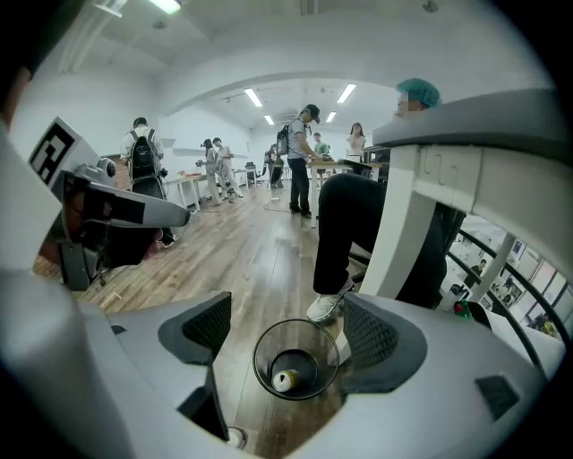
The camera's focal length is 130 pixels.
The distance between the camera and the point at 294,272 comes out to 36.7 in.
The distance between the camera and the point at 178,142 comes out to 89.8 in.
The image puts the point at 180,220 at a depth of 4.8 in.
The Euclidean distance from the point at 191,117 to the point at 178,142 measures 32.7 in.
